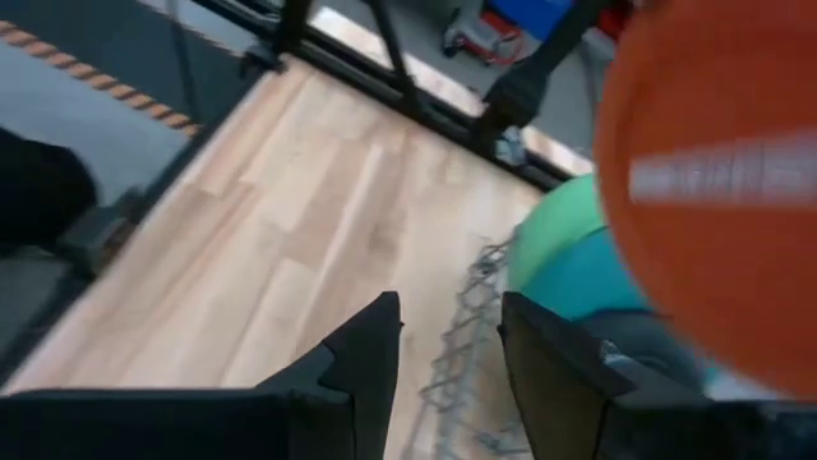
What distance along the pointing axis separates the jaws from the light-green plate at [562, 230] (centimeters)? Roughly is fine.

32

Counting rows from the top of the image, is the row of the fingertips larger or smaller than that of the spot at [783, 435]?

smaller

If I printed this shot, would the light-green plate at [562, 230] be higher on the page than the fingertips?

yes

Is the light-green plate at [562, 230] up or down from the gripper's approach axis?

down

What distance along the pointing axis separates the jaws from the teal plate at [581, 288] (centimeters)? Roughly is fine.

27

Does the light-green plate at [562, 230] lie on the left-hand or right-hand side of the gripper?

right

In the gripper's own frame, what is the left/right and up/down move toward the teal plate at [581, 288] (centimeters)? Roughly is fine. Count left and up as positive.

-16, -14

